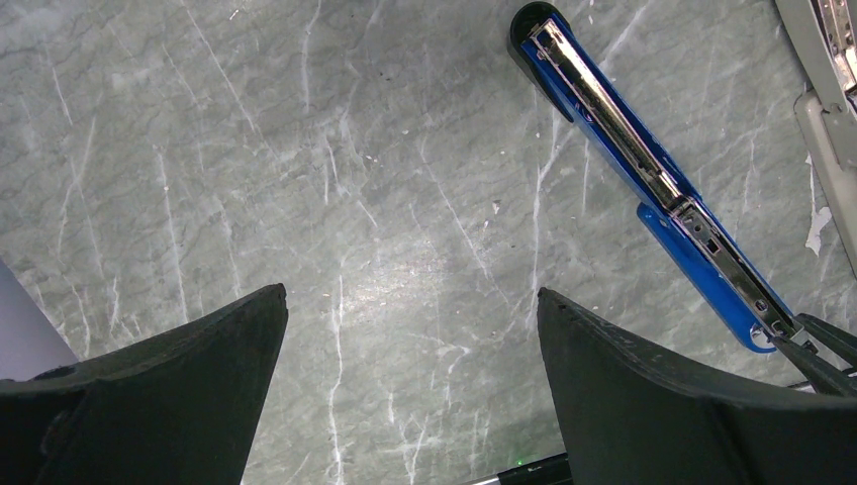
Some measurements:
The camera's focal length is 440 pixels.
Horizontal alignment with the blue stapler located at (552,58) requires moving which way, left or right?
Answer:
Pretty sure it's right.
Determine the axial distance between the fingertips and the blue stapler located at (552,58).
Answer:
Something like 13.5 centimetres.
